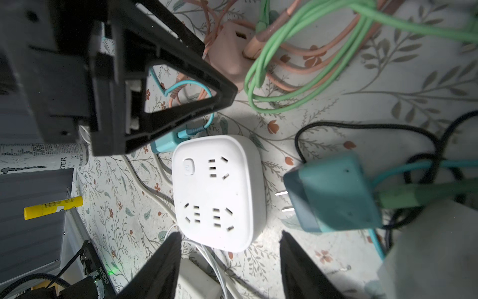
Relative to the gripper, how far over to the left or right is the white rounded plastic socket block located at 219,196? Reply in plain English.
Looks like 0.8 centimeters to the left.
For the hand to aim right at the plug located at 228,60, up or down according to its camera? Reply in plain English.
Move the hand up.
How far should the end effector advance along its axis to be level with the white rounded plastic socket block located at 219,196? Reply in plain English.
It's 5.3 centimeters.
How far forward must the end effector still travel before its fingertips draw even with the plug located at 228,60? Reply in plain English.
It's 8.7 centimeters.
